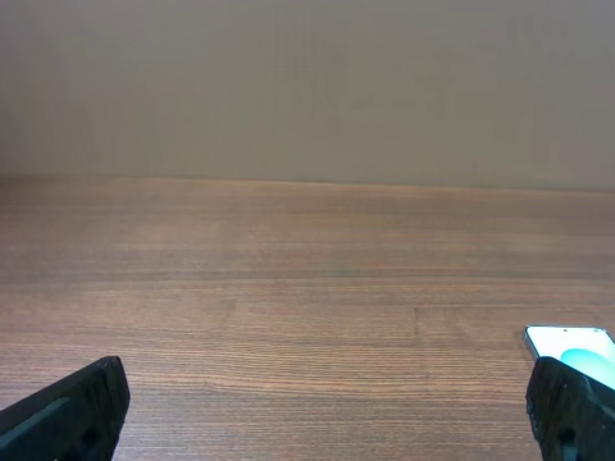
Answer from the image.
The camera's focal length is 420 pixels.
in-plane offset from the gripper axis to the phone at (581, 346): 20.2 cm to the right; 15.9 cm down
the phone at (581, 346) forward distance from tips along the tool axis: 18.9 cm
